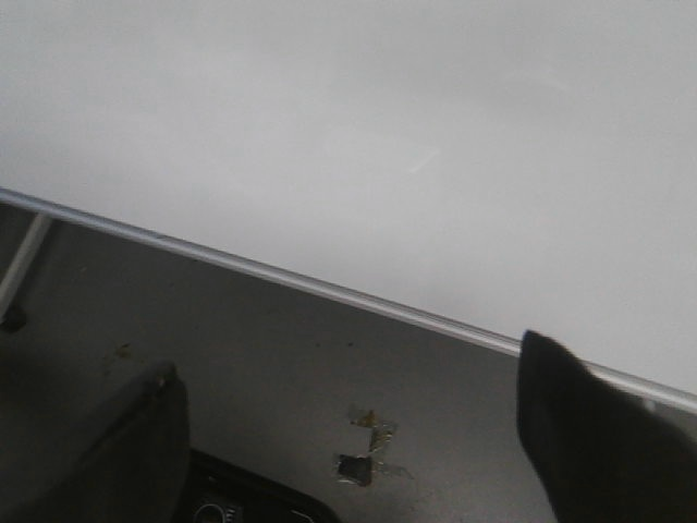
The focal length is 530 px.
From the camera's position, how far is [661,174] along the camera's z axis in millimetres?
295

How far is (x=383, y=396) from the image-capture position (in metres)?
1.10

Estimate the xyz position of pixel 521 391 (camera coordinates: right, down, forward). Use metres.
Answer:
(0.037, 0.030, 0.115)

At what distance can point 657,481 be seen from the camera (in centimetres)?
6.7

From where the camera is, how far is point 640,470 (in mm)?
71

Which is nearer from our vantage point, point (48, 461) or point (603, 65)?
point (48, 461)

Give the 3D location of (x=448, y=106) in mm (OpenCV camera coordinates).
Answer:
(59, -82, 309)

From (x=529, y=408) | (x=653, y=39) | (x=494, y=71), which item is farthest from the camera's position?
(x=494, y=71)

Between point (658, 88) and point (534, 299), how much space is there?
160 mm

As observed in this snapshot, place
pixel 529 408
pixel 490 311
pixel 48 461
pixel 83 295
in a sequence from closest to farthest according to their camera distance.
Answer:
pixel 48 461 < pixel 529 408 < pixel 490 311 < pixel 83 295

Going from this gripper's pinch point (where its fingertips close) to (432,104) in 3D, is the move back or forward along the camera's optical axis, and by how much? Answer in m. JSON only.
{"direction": "forward", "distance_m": 0.194}

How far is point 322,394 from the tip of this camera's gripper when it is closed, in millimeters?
1033

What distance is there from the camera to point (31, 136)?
1.445ft

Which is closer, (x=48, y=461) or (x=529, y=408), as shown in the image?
(x=48, y=461)

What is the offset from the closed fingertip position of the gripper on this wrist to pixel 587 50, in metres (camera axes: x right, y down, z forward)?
(0.118, -0.131, 0.153)

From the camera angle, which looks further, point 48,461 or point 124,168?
point 124,168

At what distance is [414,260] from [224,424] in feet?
2.80

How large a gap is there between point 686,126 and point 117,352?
46.24 inches

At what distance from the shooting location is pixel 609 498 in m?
0.08

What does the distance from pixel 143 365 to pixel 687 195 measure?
44.05 inches

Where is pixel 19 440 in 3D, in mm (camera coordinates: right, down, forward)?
(-676, 397, 1121)

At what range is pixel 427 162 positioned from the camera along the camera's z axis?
0.34 m

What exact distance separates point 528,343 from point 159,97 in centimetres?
33.1

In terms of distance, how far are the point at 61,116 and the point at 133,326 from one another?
0.88 m

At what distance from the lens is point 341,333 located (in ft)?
3.78

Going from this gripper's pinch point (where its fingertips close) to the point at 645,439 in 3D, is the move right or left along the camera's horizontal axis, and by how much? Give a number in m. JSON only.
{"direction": "right", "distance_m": 0.040}

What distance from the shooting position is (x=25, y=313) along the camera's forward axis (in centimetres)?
122.3
